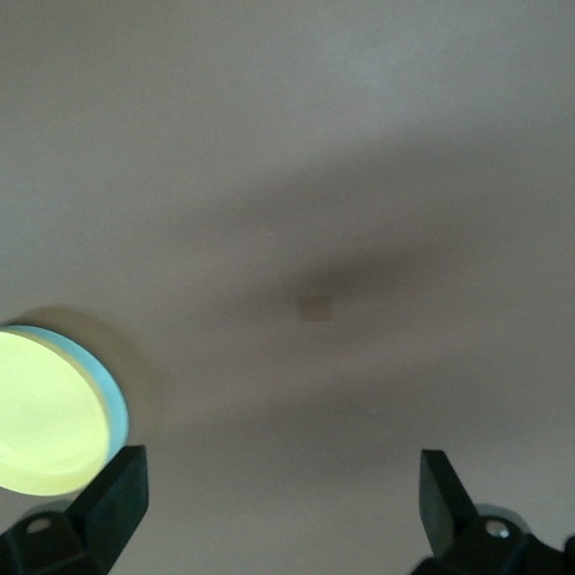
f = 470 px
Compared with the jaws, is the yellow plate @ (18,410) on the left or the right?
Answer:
Left
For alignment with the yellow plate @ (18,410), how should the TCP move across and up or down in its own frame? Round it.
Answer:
28 cm to the left, 9 cm down
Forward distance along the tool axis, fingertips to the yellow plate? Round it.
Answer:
Roughly 28 cm
